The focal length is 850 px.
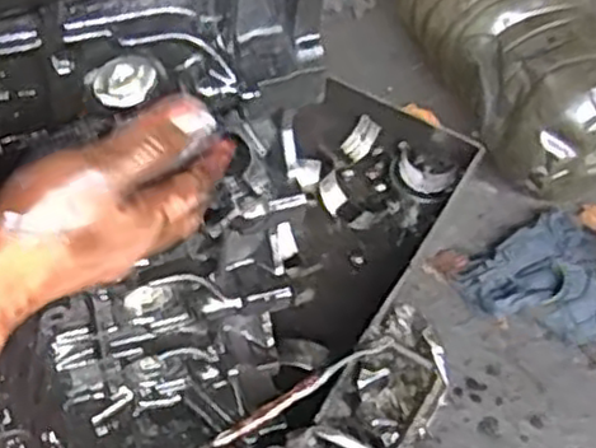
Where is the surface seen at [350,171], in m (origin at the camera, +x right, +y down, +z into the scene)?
(0.053, -0.056, 0.928)

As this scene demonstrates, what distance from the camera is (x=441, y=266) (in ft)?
2.892

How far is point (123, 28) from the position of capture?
40.5 centimetres

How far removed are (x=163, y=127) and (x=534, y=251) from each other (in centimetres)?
58.5

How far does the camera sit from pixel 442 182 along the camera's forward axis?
0.938m

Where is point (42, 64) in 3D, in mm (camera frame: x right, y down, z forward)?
(-124, -77, 403)

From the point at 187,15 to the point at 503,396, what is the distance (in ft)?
1.722

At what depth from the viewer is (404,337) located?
78.3 cm

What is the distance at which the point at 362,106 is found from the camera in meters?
0.954

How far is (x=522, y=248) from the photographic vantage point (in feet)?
2.866

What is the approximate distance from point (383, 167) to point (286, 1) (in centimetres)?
51.1

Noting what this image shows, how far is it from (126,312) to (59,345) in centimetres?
5.9

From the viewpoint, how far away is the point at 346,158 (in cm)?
94.3

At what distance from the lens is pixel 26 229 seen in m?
0.348

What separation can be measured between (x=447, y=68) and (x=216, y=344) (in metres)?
0.446

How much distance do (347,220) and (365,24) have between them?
309 millimetres

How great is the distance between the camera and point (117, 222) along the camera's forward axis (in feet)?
1.200

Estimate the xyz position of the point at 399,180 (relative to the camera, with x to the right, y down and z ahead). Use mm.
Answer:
(104, -45, 919)
